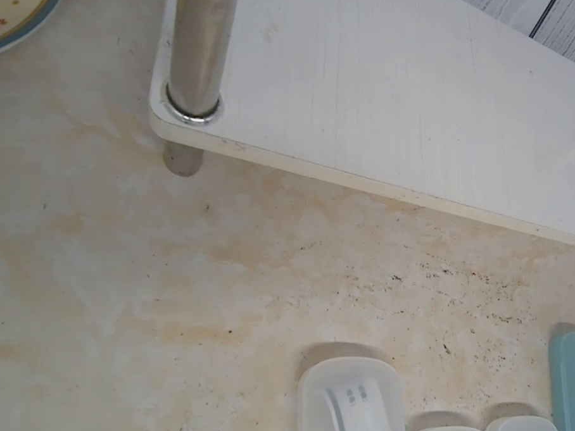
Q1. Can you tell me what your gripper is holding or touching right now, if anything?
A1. No gripper is visible in this view, and nothing can be seen being held.

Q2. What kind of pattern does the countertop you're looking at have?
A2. Mottled cream and tan, marble-like

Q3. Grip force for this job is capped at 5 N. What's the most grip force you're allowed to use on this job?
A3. 5 N

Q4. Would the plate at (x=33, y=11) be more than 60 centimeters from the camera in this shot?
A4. no

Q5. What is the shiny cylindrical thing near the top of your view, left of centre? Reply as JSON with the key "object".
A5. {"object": "metal shelf leg"}

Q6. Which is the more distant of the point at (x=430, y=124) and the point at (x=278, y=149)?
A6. Farther: the point at (x=430, y=124)

